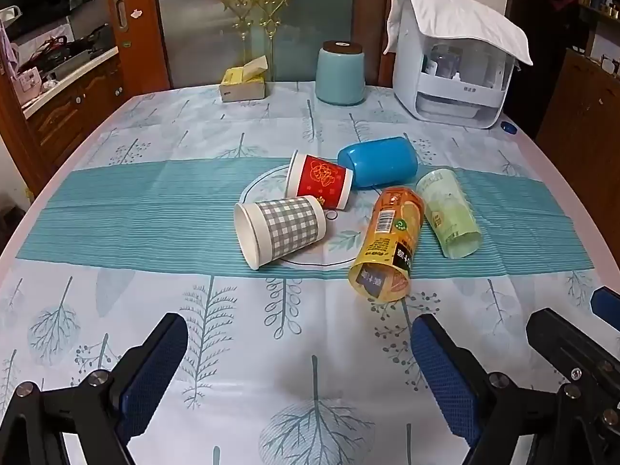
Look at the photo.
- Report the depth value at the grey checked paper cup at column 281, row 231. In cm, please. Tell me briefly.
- Close to 29.7 cm.
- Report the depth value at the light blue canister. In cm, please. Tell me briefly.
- Close to 55.6 cm.
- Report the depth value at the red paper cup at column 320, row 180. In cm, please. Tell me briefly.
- Close to 35.2 cm.
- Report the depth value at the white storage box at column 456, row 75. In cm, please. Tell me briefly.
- Close to 48.5 cm.
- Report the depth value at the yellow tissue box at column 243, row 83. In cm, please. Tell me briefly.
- Close to 60.1 cm.
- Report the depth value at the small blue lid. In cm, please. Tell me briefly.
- Close to 59.2 cm.
